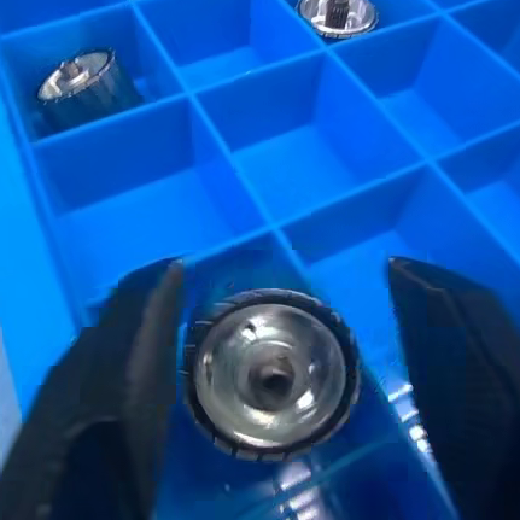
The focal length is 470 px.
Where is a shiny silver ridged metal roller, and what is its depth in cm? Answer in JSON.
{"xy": [87, 88], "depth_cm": 16.8}
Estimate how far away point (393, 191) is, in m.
0.146
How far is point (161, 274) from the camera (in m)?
0.091
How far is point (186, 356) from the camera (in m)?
0.105
